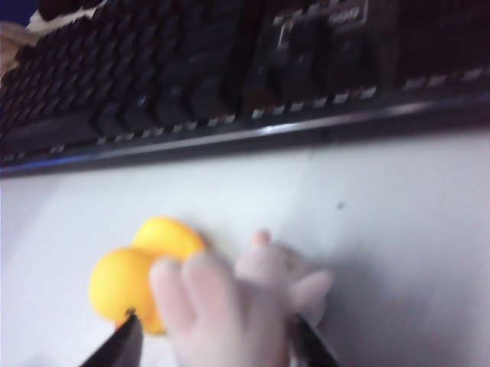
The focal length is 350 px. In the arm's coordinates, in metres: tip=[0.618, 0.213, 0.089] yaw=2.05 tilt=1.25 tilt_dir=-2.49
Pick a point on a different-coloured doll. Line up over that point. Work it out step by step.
Different-coloured doll: pixel (246, 302)
Spot straight below the gripper: (216, 317)
Gap right in the picture ≈ 0.012 m
Gap up in the picture ≈ 0.001 m
Picture right, in the arm's axes = (cos(yaw), sin(yaw)) = (cos(2.05), sin(2.05)) = (-0.461, 0.887)
Picture up, in the arm's axes = (-sin(yaw), cos(yaw)) = (-0.887, -0.461)
Move = gap right × picture right + gap up × picture up = 0.012 × (-0.461, 0.887) + 0.001 × (-0.887, -0.461) = (-0.006, 0.010) m
New position = tip + move = (0.618, 0.213) + (-0.006, 0.010) = (0.612, 0.223) m
Length of the move = √((-0.006)² + 0.010²) = 0.012 m
Lined up already (within 0.02 m)? 0.012 < 0.02, so yes
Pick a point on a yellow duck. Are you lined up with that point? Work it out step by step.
Yellow duck: pixel (126, 287)
Spot straight below the gripper: (216, 317)
Gap right in the picture ≈ -0.044 m
Gap up in the picture ≈ 0.017 m
Picture right, in the arm's axes = (cos(yaw), sin(yaw)) = (cos(2.05), sin(2.05)) = (-0.461, 0.887)
Picture up, in the arm's axes = (-sin(yaw), cos(yaw)) = (-0.887, -0.461)
Move = gap right × picture right + gap up × picture up = -0.044 × (-0.461, 0.887) + 0.017 × (-0.887, -0.461) = (0.005, -0.047) m
New position = tip + move = (0.618, 0.213) + (0.005, -0.047) = (0.623, 0.166) m
Length of the move = √(0.005² + (-0.047)²) = 0.047 m
Lined up (within 0.02 m)? 0.047 ≥ 0.02, so no
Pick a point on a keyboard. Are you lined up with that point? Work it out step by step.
Keyboard: pixel (191, 85)
Spot straight below the gripper: (216, 317)
Gap right in the picture ≈ -0.025 m
Gap up in the picture ≈ 0.114 m
Picture right, in the arm's axes = (cos(yaw), sin(yaw)) = (cos(2.05), sin(2.05)) = (-0.461, 0.887)
Picture up, in the arm's axes = (-sin(yaw), cos(yaw)) = (-0.887, -0.461)
Move = gap right × picture right + gap up × picture up = -0.025 × (-0.461, 0.887) + 0.114 × (-0.887, -0.461) = (-0.090, -0.075) m
New position = tip + move = (0.618, 0.213) + (-0.090, -0.075) = (0.528, 0.138) m
Length of the move = √((-0.090)² + (-0.075)²) = 0.117 m
Lined up (within 0.02 m)? 0.117 ≥ 0.02, so no
